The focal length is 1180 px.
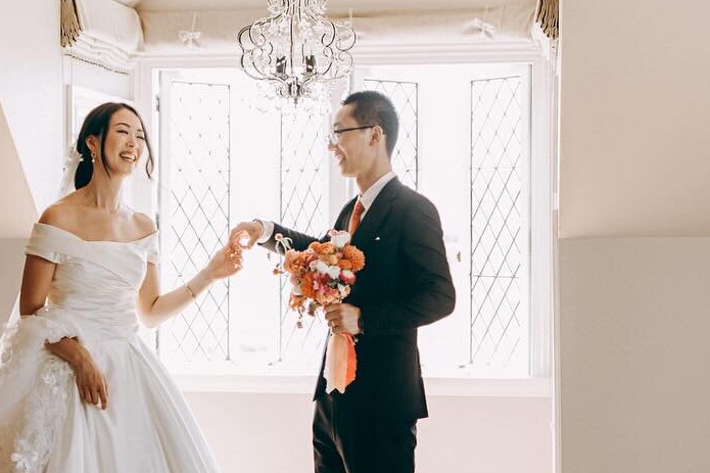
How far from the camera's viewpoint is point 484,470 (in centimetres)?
481

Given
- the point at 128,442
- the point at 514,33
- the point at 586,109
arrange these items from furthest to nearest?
the point at 514,33, the point at 586,109, the point at 128,442

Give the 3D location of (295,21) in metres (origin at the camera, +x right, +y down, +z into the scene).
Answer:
(-0.20, -0.72, 3.96)

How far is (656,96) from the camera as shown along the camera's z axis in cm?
353

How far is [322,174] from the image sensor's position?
4.98 metres

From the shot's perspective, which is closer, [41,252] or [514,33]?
[41,252]

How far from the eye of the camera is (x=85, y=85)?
4.30 metres

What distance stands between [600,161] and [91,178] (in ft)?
5.07

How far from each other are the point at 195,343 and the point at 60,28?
160 cm

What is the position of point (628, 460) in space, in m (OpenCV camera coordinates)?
(0.86, 0.71, 3.84)

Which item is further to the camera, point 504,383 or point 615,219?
point 504,383

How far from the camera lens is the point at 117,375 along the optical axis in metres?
3.05

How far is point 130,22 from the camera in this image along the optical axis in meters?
4.63

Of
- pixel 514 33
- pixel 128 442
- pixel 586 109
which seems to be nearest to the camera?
pixel 128 442

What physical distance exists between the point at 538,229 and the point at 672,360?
1.14m

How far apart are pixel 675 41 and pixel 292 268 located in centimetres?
125

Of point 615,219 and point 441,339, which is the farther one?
point 441,339

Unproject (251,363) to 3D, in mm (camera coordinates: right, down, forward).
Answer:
(-438, 537, 4996)

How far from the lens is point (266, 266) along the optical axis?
16.6 feet

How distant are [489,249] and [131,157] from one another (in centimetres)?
213

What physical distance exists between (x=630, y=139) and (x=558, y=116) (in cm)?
22

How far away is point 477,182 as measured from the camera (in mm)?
4936

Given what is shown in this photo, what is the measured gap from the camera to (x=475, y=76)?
16.2ft
